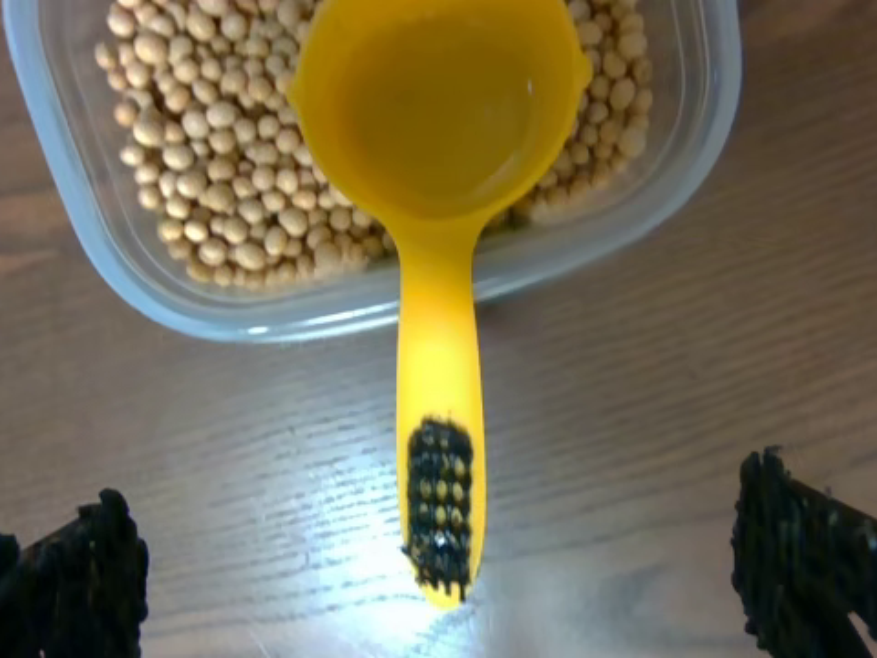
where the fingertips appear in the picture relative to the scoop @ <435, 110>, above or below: below
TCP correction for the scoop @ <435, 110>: 3 millimeters to the right and 59 millimeters up
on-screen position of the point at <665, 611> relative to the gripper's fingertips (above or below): below
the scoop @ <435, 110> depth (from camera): 146 millimeters
